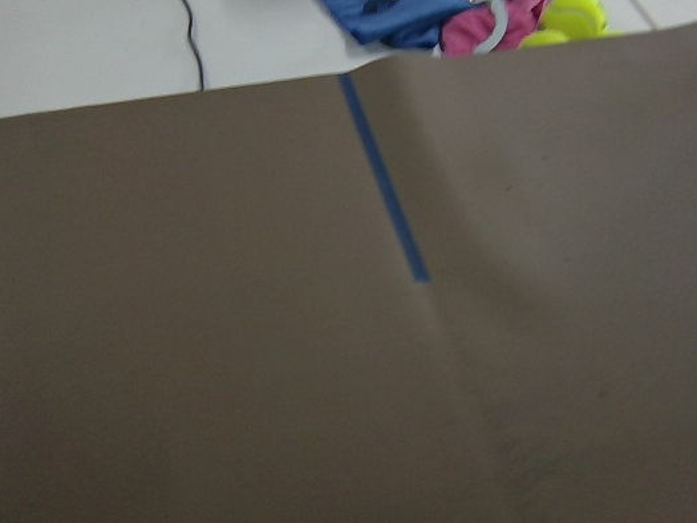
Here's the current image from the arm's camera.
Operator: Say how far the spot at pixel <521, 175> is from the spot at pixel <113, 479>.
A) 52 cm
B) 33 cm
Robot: B
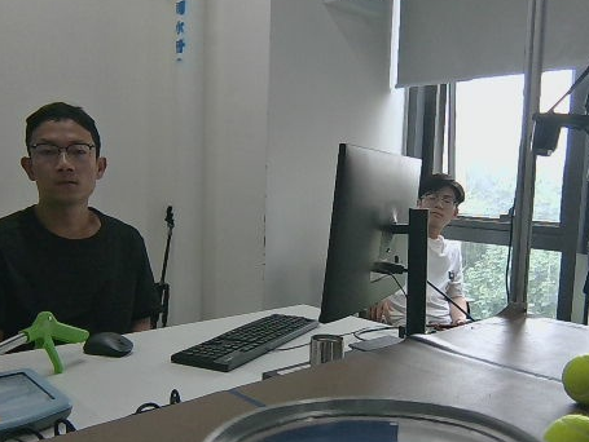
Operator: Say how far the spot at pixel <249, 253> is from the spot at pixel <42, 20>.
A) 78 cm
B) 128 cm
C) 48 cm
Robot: B
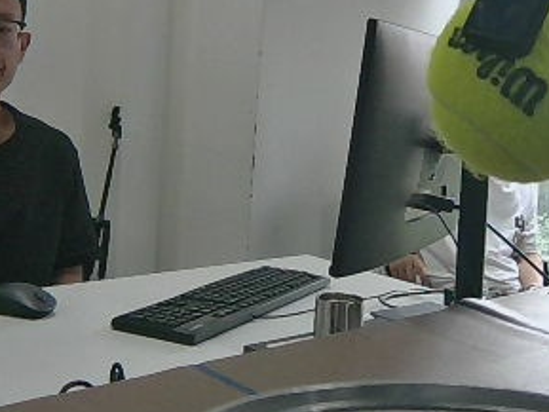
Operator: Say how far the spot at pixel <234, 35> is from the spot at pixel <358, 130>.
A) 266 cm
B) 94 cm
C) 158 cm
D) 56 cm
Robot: C
